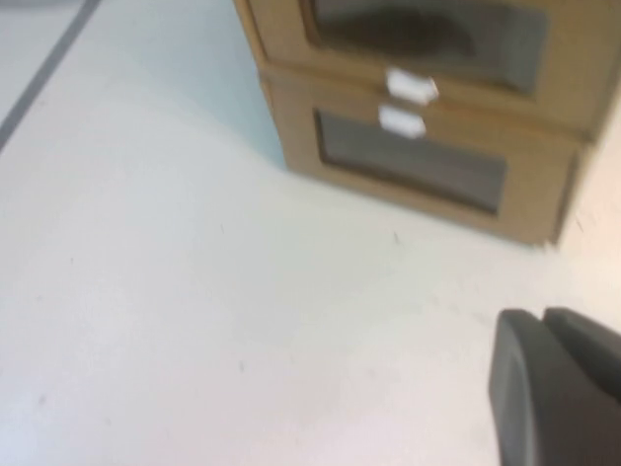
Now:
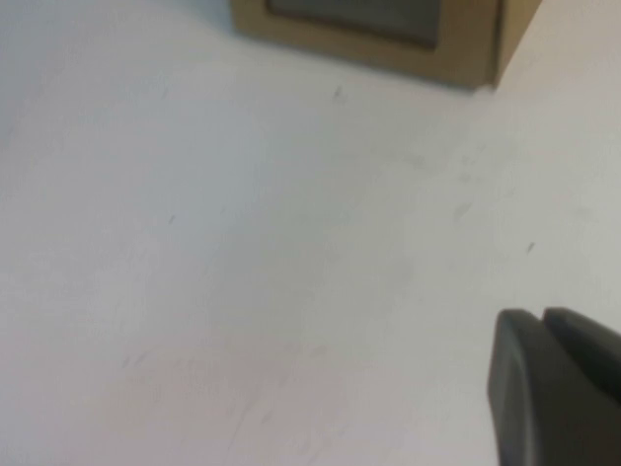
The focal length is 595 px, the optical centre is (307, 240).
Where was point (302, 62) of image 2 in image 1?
[357, 207]
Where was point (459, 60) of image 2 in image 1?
[522, 226]
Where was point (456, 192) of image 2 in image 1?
hidden
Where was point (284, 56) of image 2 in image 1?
[339, 199]
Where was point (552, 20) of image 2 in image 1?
[609, 167]
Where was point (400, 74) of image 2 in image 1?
[458, 225]
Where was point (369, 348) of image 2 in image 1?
out of view
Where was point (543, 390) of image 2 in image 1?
on the gripper
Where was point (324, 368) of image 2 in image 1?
out of view
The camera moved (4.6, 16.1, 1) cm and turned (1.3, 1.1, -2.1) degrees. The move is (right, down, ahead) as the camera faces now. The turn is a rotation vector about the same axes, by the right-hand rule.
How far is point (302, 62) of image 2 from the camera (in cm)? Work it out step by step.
Same point in image 1: (357, 207)
Lens distortion: small
Corrected for the turn = (357, 207) rotated by (-1.3, -1.1, 2.1) degrees = (346, 222)
Disparity in y = 222 - 62 = 160 px
Pixels from centre = 222 - 240 = -18 px
Depth = (focal length × move down - pixels from centre × move ahead) / disparity = (595 × 16.1 - (-18) × 1) / 160 = (9579.5 - (-18)) / 160 = 9597.5 / 160 = 60.0 cm
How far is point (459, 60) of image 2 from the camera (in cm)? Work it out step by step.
Same point in image 1: (522, 226)
Lens distortion: small
Corrected for the turn = (522, 226) rotated by (-1.3, -1.1, 2.1) degrees = (509, 247)
Disparity in y = 247 - 60 = 187 px
Pixels from centre = 247 - 240 = 7 px
Depth = (focal length × move down - pixels from centre × move ahead) / disparity = (595 × 16.1 - 7 × 1) / 187 = (9579.5 - 7) / 187 = 9572.5 / 187 = 51.2 cm
